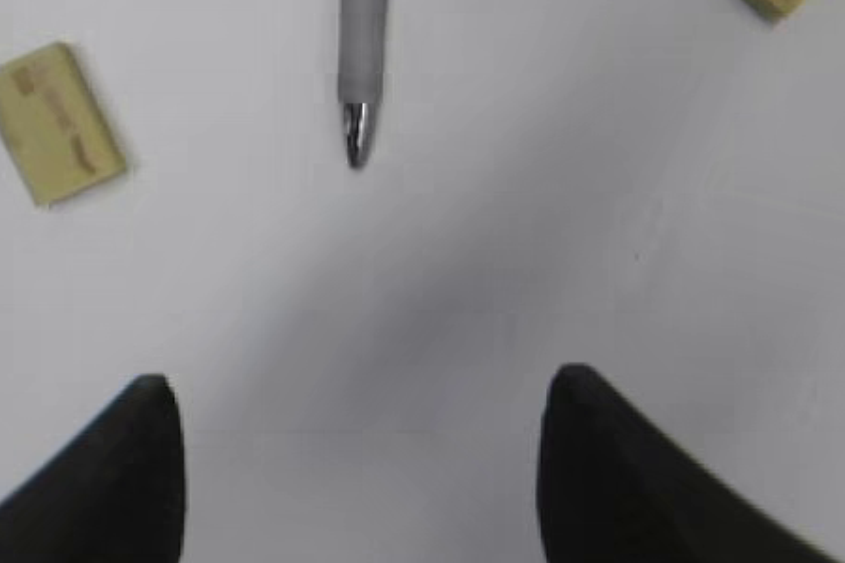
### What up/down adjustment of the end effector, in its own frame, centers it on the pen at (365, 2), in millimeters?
37 mm up

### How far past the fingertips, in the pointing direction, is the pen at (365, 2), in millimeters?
120 mm

